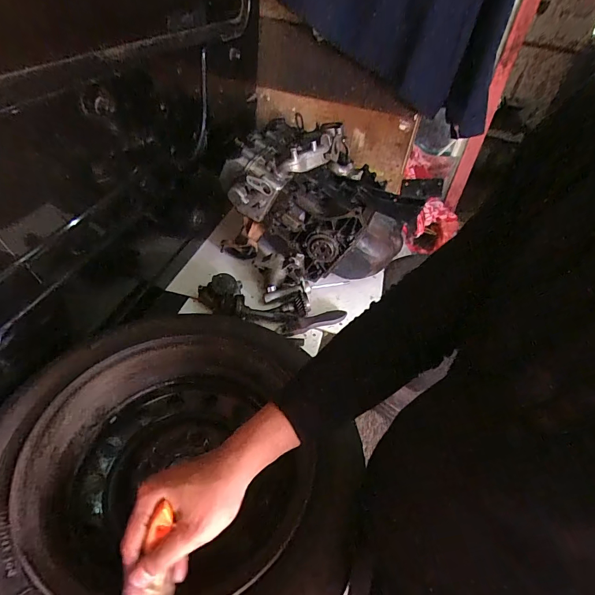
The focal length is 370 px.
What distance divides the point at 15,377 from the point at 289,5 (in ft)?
3.630

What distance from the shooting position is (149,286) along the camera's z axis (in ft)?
3.149

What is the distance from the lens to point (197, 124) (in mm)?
1236

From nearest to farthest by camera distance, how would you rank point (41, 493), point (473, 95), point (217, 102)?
1. point (41, 493)
2. point (473, 95)
3. point (217, 102)

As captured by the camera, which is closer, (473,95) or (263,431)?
(263,431)

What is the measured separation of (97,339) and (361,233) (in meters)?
0.619

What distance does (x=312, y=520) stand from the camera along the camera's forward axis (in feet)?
1.518

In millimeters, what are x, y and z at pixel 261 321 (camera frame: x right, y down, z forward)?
(-89, 60, 914)

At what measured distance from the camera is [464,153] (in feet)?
7.251

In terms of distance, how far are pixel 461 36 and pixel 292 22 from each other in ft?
1.621

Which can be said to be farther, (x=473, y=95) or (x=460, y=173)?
(x=460, y=173)

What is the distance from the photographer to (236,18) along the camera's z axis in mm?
926

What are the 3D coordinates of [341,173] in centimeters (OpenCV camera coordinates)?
(12.1, -34.2, 102.1)

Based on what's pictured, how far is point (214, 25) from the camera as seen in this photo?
857 mm

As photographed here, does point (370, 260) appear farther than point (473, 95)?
No

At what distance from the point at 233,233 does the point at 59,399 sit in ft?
2.298

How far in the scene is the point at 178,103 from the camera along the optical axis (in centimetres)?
109.6

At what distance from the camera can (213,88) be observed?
1.172 meters

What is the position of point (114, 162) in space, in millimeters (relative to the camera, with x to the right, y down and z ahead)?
(-413, -305, 848)

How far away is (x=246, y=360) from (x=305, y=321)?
261mm

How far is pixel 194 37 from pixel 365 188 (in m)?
0.530

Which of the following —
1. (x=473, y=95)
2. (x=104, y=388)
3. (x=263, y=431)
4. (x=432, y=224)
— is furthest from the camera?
(x=432, y=224)

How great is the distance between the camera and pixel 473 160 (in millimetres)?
2284
